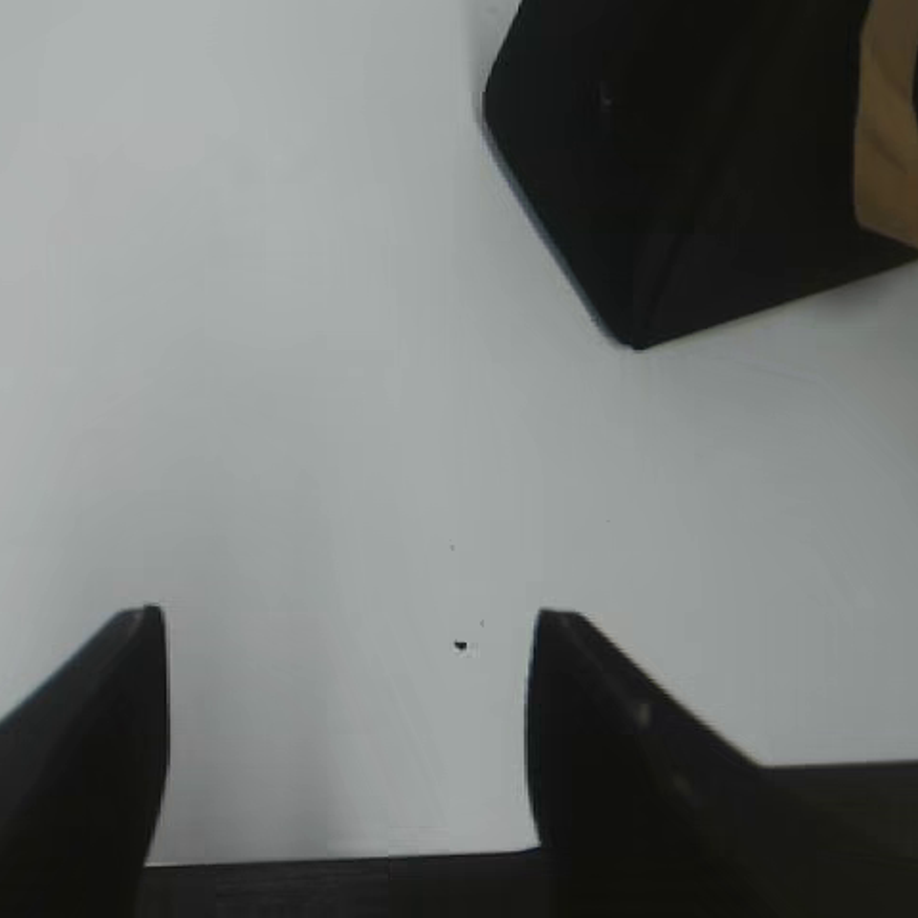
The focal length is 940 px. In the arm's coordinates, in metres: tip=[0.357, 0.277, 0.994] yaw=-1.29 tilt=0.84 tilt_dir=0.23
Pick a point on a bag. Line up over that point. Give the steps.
Bag: at (691, 155)
Going straight down, the gripper lands at: (307, 819)
Error right in the picture: about 0.110 m
Error up in the picture: about 0.180 m
Picture right, in the arm's axes = (cos(yaw), sin(yaw)) = (cos(-1.29), sin(-1.29)) = (0.277, -0.961)
Picture up, in the arm's axes = (-sin(yaw), cos(yaw)) = (0.961, 0.277)
Move = error right * picture right + error up * picture up = 0.110 * (0.277, -0.961) + 0.180 * (0.961, 0.277) = (0.203, -0.056) m
Goal = tip + move = (0.357, 0.277) + (0.203, -0.056) = (0.560, 0.221) m
Distance to move = sqrt(0.203^2 + (-0.056)^2) = 0.211 m
Lined up already (within 0.02 m)? 0.211 >= 0.02, so no
